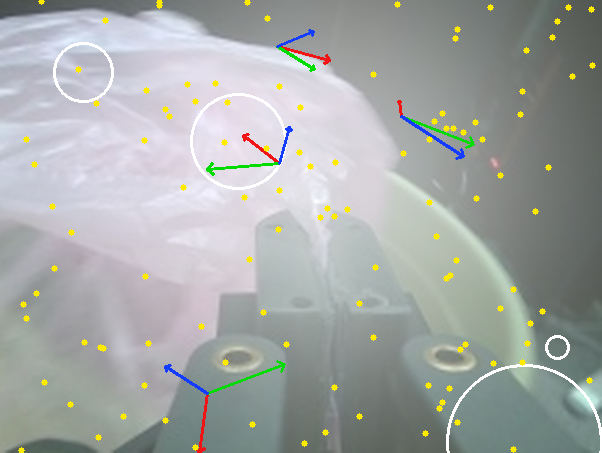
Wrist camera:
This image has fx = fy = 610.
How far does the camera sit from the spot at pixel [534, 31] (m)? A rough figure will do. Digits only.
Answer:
1.8
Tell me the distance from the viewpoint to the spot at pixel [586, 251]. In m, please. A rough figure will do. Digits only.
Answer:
1.6
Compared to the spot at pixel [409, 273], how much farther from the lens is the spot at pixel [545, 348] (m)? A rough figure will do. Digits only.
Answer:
1.5
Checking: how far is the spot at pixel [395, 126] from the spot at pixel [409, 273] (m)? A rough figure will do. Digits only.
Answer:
1.3
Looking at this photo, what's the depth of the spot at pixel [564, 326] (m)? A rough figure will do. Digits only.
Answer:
1.9
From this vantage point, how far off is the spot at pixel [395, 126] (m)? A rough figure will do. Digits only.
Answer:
1.6
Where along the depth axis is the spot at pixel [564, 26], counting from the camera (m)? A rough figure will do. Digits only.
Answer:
1.8
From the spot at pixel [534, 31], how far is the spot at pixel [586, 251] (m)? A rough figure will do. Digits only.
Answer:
0.7
